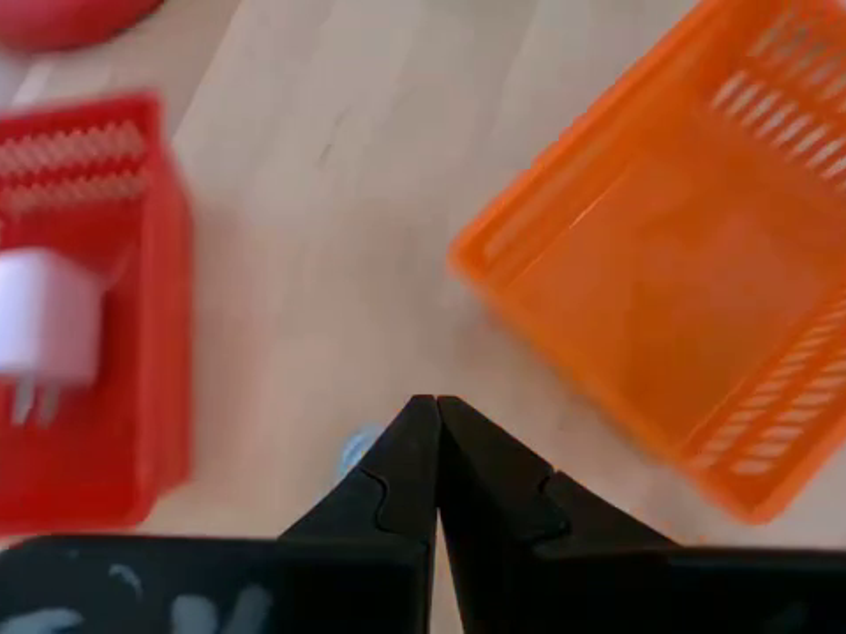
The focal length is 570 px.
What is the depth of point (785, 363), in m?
0.20
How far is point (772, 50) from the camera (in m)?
0.20
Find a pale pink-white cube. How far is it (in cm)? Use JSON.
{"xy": [36, 317], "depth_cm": 20.0}
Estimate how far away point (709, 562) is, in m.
0.03
